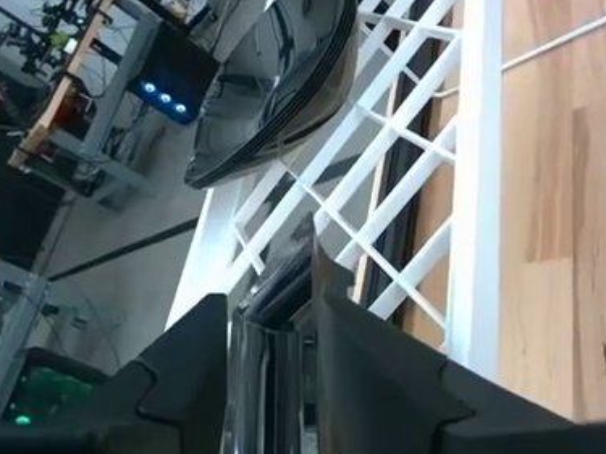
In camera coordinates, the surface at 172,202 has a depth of 10 feet.
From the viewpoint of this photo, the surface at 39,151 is 10 feet away.
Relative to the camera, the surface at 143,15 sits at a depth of 12 feet.
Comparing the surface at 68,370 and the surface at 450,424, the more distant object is the surface at 68,370.
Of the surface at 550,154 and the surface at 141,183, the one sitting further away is the surface at 141,183.
